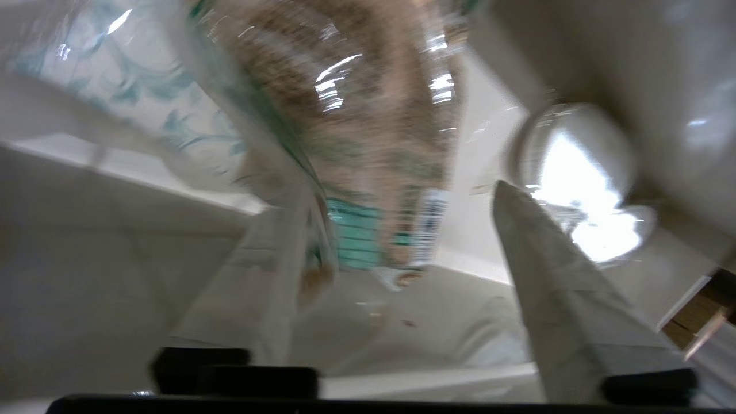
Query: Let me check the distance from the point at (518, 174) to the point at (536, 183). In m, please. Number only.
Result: 0.023
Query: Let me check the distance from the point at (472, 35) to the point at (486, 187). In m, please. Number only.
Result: 0.186
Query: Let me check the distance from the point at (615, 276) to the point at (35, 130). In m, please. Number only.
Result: 0.883
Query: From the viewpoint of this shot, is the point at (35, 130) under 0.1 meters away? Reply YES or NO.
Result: NO.
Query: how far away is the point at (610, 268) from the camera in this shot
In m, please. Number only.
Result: 0.754
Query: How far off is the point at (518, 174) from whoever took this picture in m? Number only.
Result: 0.441
